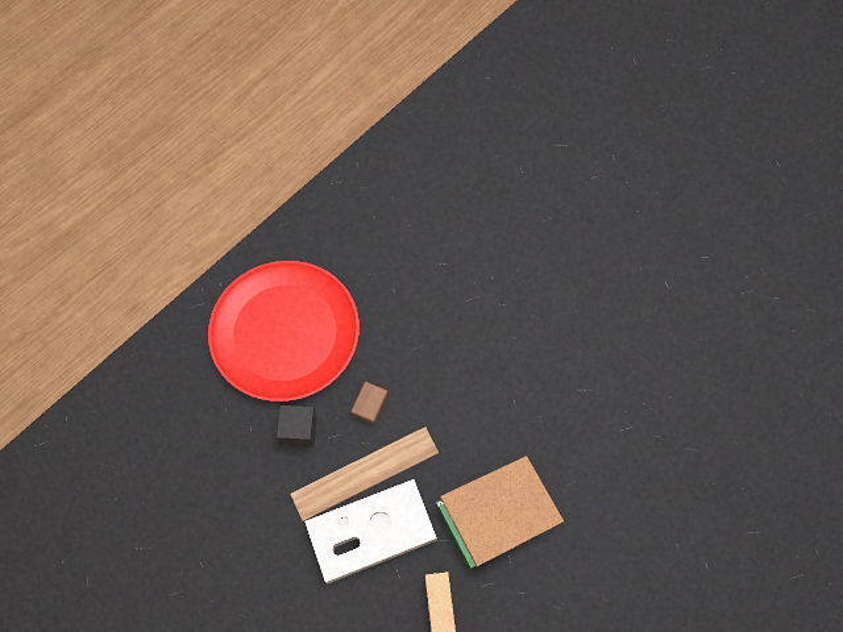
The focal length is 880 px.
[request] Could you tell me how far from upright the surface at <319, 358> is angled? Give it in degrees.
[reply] 88 degrees
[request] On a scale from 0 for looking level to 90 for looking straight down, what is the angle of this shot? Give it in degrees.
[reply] 68 degrees
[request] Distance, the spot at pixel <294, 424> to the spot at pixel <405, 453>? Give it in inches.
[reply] 5 inches
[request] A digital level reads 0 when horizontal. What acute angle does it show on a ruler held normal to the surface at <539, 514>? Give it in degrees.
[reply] 75 degrees
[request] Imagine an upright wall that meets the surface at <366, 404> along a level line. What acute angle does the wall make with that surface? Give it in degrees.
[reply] 90 degrees
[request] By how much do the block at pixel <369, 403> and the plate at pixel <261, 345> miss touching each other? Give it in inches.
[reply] 1 inch
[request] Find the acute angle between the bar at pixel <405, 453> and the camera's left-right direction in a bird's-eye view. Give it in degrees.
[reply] 27 degrees
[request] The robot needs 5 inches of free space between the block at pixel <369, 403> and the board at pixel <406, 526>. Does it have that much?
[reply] no
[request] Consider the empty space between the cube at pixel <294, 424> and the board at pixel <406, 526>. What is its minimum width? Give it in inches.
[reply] 3 inches
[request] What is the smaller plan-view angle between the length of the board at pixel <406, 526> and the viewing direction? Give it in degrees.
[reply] 69 degrees
